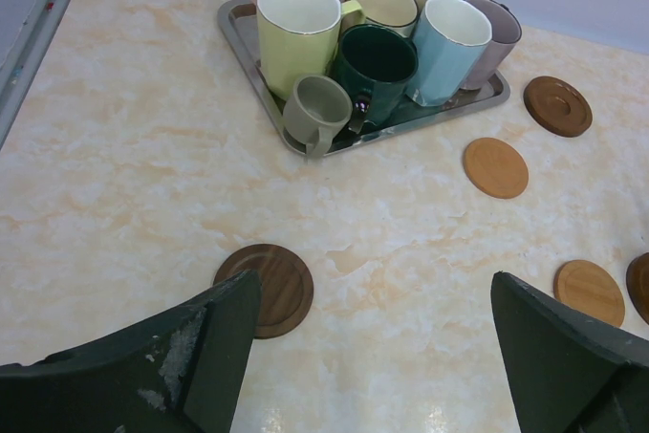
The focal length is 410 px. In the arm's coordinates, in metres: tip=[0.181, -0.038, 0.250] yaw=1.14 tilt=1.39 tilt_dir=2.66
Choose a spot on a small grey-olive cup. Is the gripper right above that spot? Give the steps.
Small grey-olive cup: at (316, 123)
Going straight down, the gripper lands at: (300, 384)
Error right in the picture ≈ -0.011 m (measured parallel to the ground, though from here the point appears right of the landing spot)
Error up in the picture ≈ 0.236 m
Picture right, in the arm's axes = (cos(yaw), sin(yaw)) = (cos(1.14), sin(1.14)) = (0.418, 0.909)
Picture up, in the arm's axes = (-sin(yaw), cos(yaw)) = (-0.909, 0.418)
Move = error right × picture right + error up × picture up = -0.011 × (0.418, 0.909) + 0.236 × (-0.909, 0.418) = (-0.219, 0.089) m
Target = tip + move = (0.181, -0.038) + (-0.219, 0.089) = (-0.038, 0.051) m
Length of the move = √((-0.219)² + 0.089²) = 0.236 m
Lined up (within 0.02 m)? 0.236 ≥ 0.02, so no
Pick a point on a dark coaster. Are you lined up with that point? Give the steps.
Dark coaster: at (269, 258)
Going straight down, the gripper lands at: (300, 384)
Error right in the picture ≈ -0.040 m
Error up in the picture ≈ 0.110 m
Picture right, in the arm's axes = (cos(yaw), sin(yaw)) = (cos(1.14), sin(1.14)) = (0.418, 0.909)
Picture up, in the arm's axes = (-sin(yaw), cos(yaw)) = (-0.909, 0.418)
Move = error right × picture right + error up × picture up = -0.040 × (0.418, 0.909) + 0.110 × (-0.909, 0.418) = (-0.117, 0.010) m
Target = tip + move = (0.181, -0.038) + (-0.117, 0.010) = (0.064, -0.028) m
Length of the move = √((-0.117)² + 0.010²) = 0.117 m
Lined up (within 0.02 m)? 0.117 ≥ 0.02, so no
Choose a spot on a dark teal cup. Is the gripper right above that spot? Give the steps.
Dark teal cup: at (373, 50)
Going straight down, the gripper lands at: (300, 384)
Error right in the picture ≈ 0.043 m
Error up in the picture ≈ 0.353 m
Picture right, in the arm's axes = (cos(yaw), sin(yaw)) = (cos(1.14), sin(1.14)) = (0.418, 0.909)
Picture up, in the arm's axes = (-sin(yaw), cos(yaw)) = (-0.909, 0.418)
Move = error right × picture right + error up × picture up = 0.043 × (0.418, 0.909) + 0.353 × (-0.909, 0.418) = (-0.303, 0.187) m
Target = tip + move = (0.181, -0.038) + (-0.303, 0.187) = (-0.122, 0.149) m
Length of the move = √((-0.303)² + 0.187²) = 0.356 m
Lined up (within 0.02 m)? 0.356 ≥ 0.02, so no
